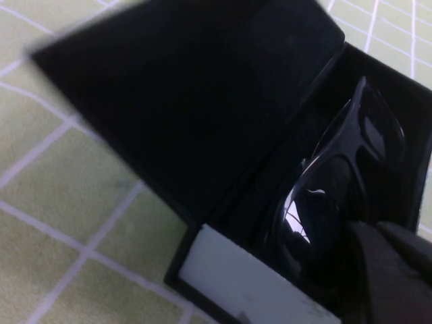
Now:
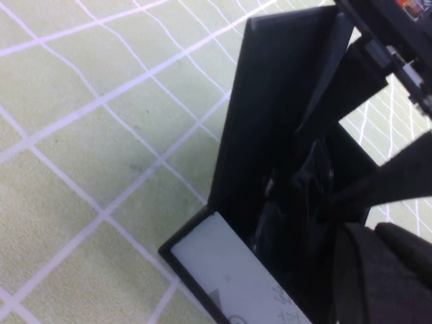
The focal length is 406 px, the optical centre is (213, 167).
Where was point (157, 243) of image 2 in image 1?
[160, 266]
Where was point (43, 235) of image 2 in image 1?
[13, 297]
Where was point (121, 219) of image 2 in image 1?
[110, 251]
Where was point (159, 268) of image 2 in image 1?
[166, 297]
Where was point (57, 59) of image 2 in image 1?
[12, 92]
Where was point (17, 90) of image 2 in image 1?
out of view
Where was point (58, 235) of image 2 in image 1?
[31, 292]
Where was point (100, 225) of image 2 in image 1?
[84, 266]
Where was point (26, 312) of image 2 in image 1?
out of view
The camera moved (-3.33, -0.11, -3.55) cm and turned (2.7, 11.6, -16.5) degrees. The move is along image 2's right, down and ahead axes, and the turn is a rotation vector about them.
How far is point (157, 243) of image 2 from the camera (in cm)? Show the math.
Same point in image 1: (160, 266)
Lens distortion: small
Without the rotation = (160, 266) rotated by (-2.7, -11.6, 16.5) degrees = (42, 260)
Disparity in x = 42 − 157 = -115 px
Pixels from centre = 42 − 213 = -171 px
Depth = (focal length × move right − pixels from centre × move ahead) / disparity = (406 × (-3.33) − (-171) × (-3.55)) / (-115) = (-1351.98 − 607.05) / (-115) = -1959.03 / (-115) = 17.0 cm
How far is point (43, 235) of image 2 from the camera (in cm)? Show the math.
Same point in image 1: (13, 297)
Lens distortion: small
Without the rotation = (13, 297) rotated by (-2.7, -11.6, 16.5) degrees = (-144, 253)
Disparity in x = -144 − 43 = -187 px
Pixels from centre = -144 − 213 = -357 px
Depth = (focal length × move right − pixels from centre × move ahead) / disparity = (406 × (-3.33) − (-357) × (-3.55)) / (-187) = (-1351.98 − 1267.35) / (-187) = -2619.33 / (-187) = 14.0 cm
